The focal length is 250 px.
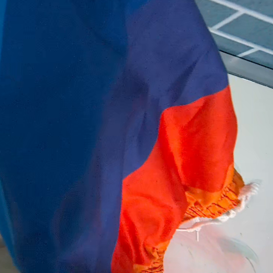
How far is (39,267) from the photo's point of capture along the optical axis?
7.7cm

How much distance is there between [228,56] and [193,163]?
6.29 inches

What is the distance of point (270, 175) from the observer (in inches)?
14.88

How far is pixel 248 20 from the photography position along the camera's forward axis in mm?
291

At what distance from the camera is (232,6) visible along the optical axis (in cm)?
27.3

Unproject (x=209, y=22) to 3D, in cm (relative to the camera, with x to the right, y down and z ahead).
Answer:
(6.7, -10.8, 29.9)

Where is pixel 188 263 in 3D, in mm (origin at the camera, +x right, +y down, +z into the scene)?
(49, 127, 318)

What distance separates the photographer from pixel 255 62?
37.3 centimetres

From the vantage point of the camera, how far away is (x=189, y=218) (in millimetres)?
295

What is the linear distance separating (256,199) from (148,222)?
0.18 meters

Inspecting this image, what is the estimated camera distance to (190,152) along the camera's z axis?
252 millimetres

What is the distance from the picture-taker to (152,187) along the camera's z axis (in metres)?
0.23

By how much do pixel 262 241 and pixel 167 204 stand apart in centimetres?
17.6
